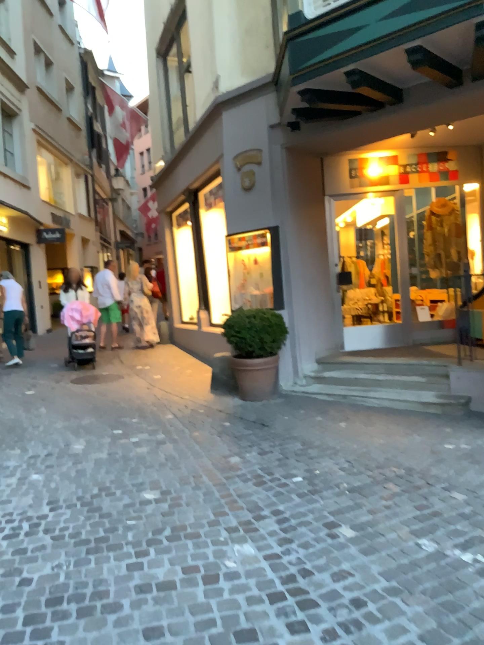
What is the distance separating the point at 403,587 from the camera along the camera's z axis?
229 cm

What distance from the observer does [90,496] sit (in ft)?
11.2

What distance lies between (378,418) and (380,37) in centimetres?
323

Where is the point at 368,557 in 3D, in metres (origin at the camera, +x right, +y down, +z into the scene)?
(0.60, 1.13, 2.54)

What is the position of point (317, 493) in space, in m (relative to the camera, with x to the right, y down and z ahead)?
(0.47, 1.09, 3.29)

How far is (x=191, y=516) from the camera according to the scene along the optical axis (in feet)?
10.0

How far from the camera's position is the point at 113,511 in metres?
3.17

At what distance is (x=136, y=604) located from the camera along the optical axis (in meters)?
2.26

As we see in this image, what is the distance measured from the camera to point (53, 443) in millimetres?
4543

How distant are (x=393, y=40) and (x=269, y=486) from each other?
3.47m

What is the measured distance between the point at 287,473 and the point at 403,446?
1.03 meters

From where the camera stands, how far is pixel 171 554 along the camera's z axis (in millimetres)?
2650

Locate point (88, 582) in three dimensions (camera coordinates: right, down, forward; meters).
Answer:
(-0.69, 1.21, 2.45)

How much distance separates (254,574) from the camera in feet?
8.00

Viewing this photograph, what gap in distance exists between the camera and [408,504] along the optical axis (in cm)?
309
